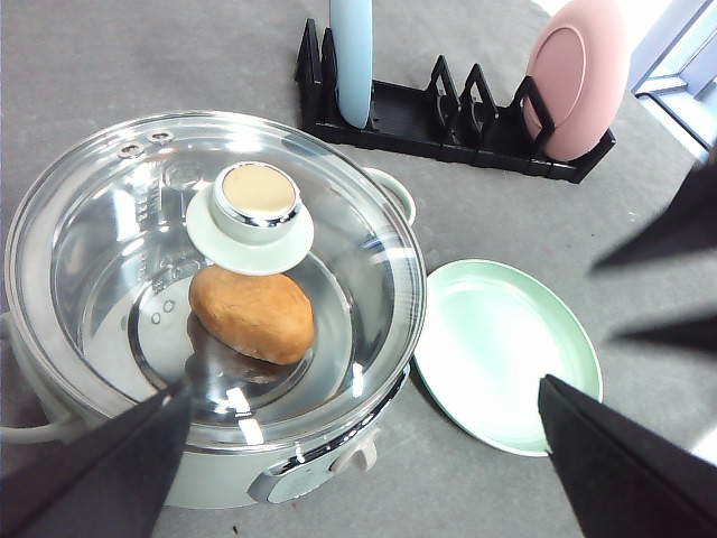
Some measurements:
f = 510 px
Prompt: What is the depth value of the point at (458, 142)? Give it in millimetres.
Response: 662 millimetres

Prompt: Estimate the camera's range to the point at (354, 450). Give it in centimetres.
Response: 30.4 centimetres

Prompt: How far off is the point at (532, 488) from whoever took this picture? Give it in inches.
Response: 17.5 inches

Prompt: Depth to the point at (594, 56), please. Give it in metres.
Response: 0.578 metres

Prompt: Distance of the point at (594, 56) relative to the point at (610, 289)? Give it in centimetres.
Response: 27.3 centimetres

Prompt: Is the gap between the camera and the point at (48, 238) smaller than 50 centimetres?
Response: yes

